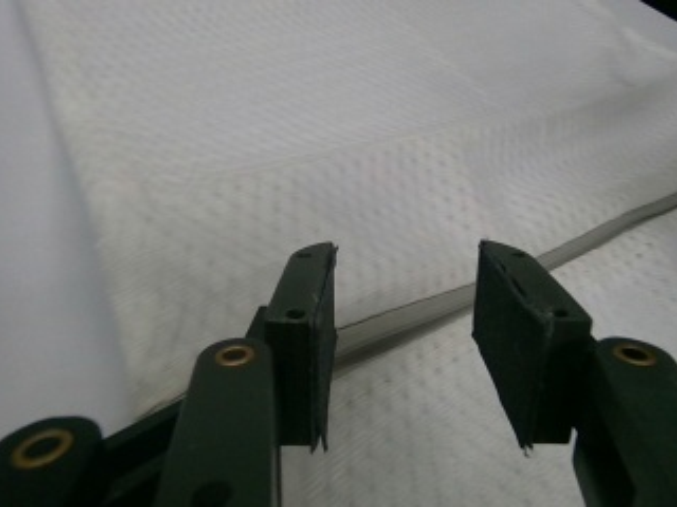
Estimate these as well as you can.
Query: Give me the range from the camera to the surface at x=77, y=176.
Result: 161 mm
Query: Pick the farther one: the surface at x=324, y=260 or the surface at x=398, y=34.
Result: The surface at x=398, y=34
Query: If you measured straight from the surface at x=77, y=176 to the surface at x=398, y=34 with a ruler, what would you get?
Result: 193 mm
Query: Looking at this photo, is the surface at x=631, y=317 farther from the camera than the surface at x=64, y=328? Write 1 for yes and 0 for no.
Result: 1
Query: Identify the one closer to the camera: the surface at x=540, y=117 or the surface at x=646, y=62.
Result: The surface at x=540, y=117
